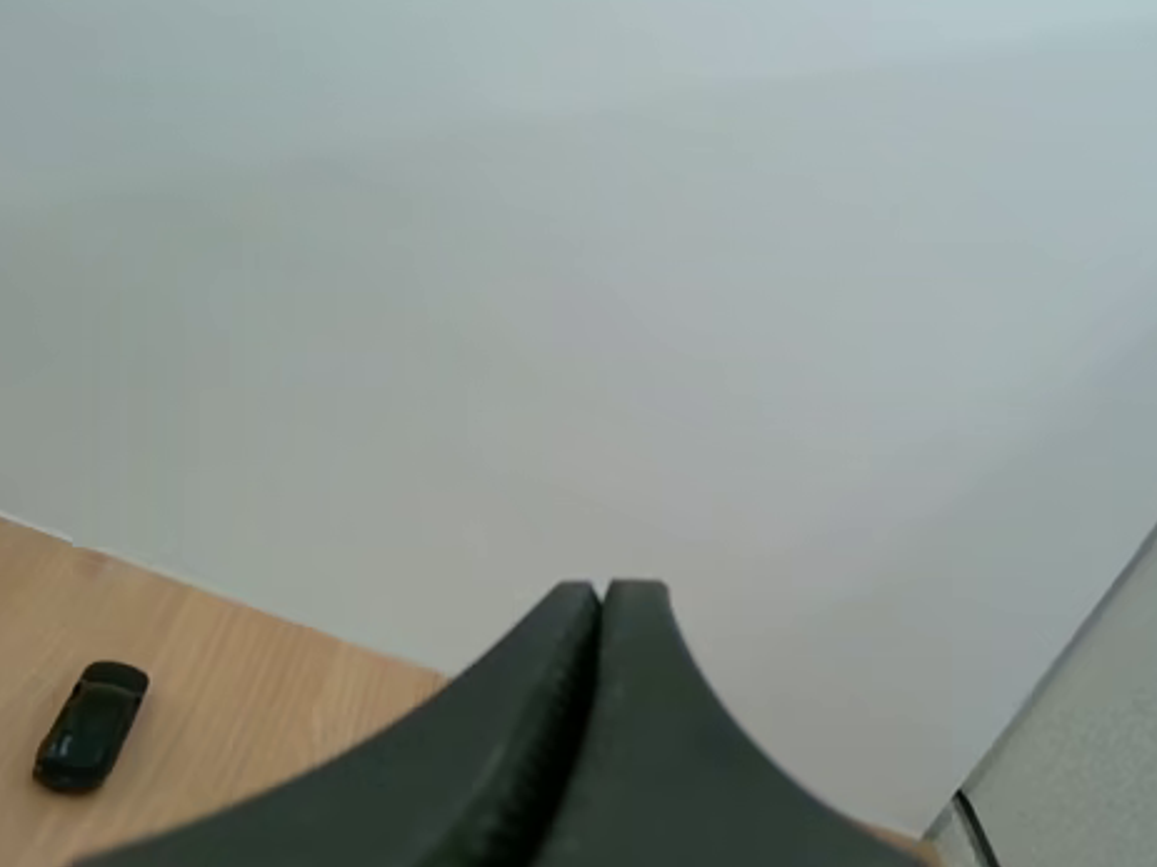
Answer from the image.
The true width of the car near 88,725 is 3 centimeters.
